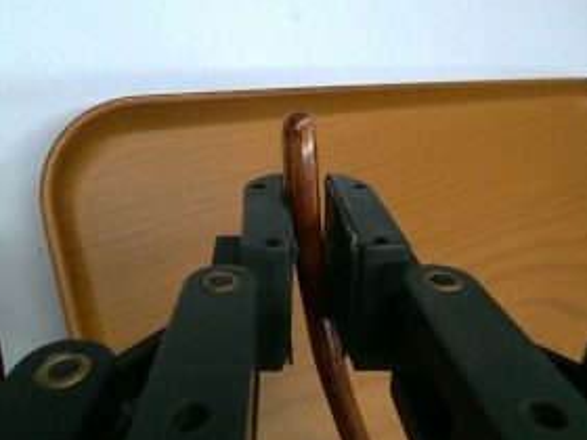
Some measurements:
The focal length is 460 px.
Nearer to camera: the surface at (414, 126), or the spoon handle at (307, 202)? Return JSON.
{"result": "spoon handle at (307, 202)"}

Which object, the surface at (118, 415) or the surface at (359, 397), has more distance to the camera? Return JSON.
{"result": "surface at (359, 397)"}

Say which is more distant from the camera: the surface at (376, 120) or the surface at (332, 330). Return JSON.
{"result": "surface at (376, 120)"}

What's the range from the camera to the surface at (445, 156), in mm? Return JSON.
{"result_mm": 230}

